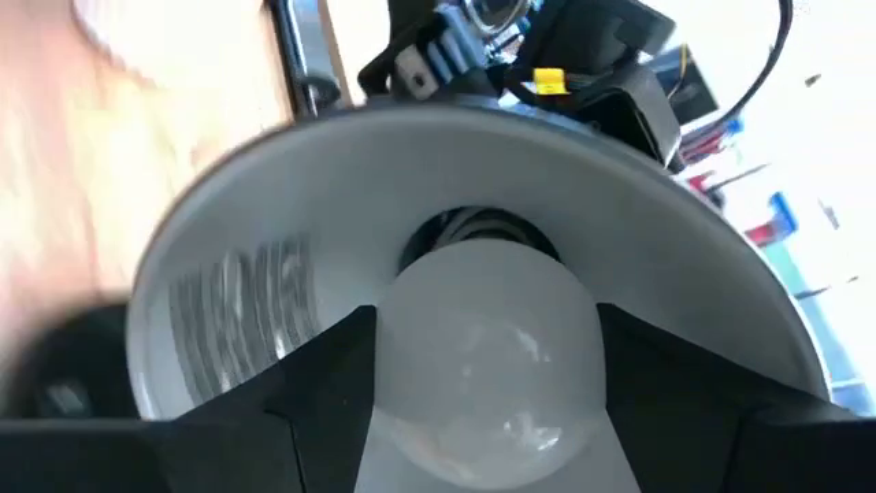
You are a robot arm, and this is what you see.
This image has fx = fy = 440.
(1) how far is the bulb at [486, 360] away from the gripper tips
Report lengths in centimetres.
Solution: ~1.9 centimetres.
